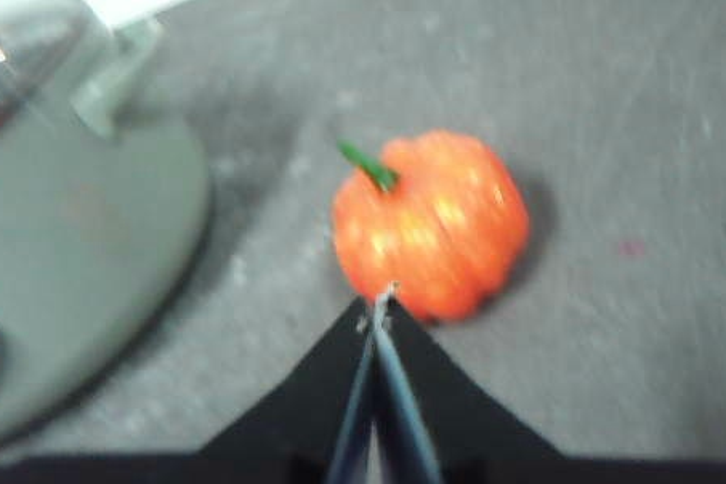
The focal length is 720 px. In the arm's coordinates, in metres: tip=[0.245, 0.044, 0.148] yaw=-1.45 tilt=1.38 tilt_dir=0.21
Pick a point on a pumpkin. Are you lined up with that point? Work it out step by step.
Pumpkin: pixel (431, 221)
Spot straight below the gripper: below the picture
Offset right in the picture ≈ -0.008 m
Offset up in the picture ≈ 0.127 m
Picture right, in the arm's axes = (cos(yaw), sin(yaw)) = (cos(-1.45), sin(-1.45)) = (0.121, -0.993)
Picture up, in the arm's axes = (-sin(yaw), cos(yaw)) = (0.993, 0.121)
Move = offset right · picture right + offset up · picture up = -0.008 · (0.121, -0.993) + 0.127 · (0.993, 0.121) = (0.125, 0.023) m
Goal = tip + move = (0.245, 0.044) + (0.125, 0.023) = (0.370, 0.067) m
Distance to move = √(0.125² + 0.023²) = 0.127 m
Lined up (within 0.02 m)? 0.127 ≥ 0.02, so no
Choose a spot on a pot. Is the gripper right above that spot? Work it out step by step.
Pot: pixel (10, 258)
Spot straight below the gripper: below the picture
Offset right in the picture ≈ -0.186 m
Offset up in the picture ≈ 0.142 m
Picture right, in the arm's axes = (cos(yaw), sin(yaw)) = (cos(-1.45), sin(-1.45)) = (0.121, -0.993)
Picture up, in the arm's axes = (-sin(yaw), cos(yaw)) = (0.993, 0.121)
Move = offset right · picture right + offset up · picture up = -0.186 · (0.121, -0.993) + 0.142 · (0.993, 0.121) = (0.118, 0.202) m
Goal = tip + move = (0.245, 0.044) + (0.118, 0.202) = (0.363, 0.246) m
Distance to move = √(0.118² + 0.202²) = 0.234 m
Lined up (within 0.02 m)? 0.234 ≥ 0.02, so no
